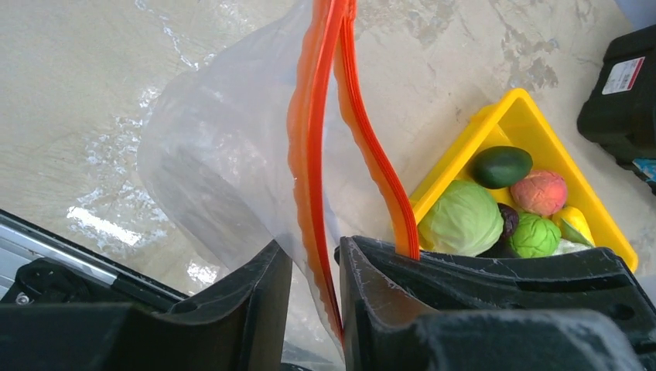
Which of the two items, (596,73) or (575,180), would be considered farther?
(596,73)

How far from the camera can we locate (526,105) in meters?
0.416

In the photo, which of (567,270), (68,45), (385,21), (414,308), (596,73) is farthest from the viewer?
(596,73)

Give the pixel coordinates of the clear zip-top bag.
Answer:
(216, 169)

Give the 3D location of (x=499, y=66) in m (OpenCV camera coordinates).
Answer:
(0.238, -0.172, 0.472)

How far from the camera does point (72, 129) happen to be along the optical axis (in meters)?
0.312

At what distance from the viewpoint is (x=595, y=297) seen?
0.125 m

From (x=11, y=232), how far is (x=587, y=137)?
75.4 centimetres

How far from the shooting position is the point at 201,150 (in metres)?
0.341

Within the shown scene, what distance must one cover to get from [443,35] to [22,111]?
46.8 cm

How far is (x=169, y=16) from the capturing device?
13.01 inches

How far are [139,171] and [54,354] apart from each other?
0.349m

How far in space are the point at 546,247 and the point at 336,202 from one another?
0.949 ft

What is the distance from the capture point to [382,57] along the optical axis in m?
0.411

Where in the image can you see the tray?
(495, 123)

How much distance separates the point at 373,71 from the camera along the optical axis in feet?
1.340

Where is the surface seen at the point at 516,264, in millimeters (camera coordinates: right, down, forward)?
(85, 36, 153)

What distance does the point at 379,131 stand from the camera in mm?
418

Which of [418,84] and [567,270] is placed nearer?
[567,270]
